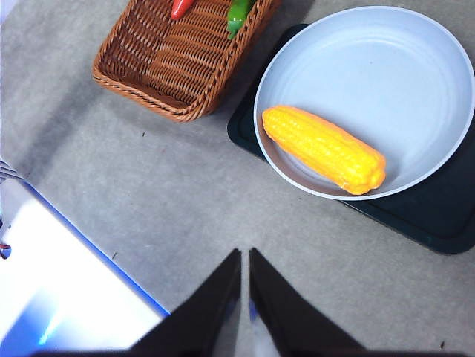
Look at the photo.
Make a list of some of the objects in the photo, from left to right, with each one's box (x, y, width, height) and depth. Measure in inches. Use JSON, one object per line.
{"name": "brown wicker basket", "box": [92, 0, 189, 122], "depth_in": 17.6}
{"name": "black tray", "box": [228, 24, 247, 230], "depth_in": 11.3}
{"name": "light blue plate", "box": [255, 6, 220, 194], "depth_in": 13.2}
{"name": "yellow corn cob", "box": [263, 106, 122, 89], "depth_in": 11.2}

